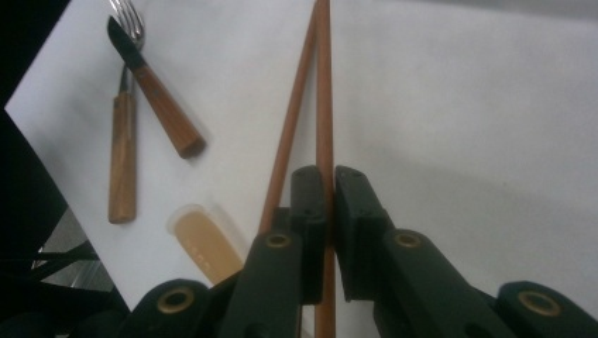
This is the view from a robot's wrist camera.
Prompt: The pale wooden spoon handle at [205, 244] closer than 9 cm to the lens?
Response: no

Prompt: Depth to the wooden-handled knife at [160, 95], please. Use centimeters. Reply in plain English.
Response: Roughly 20.4 cm.

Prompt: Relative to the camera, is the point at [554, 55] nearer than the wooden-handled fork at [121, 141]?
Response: yes

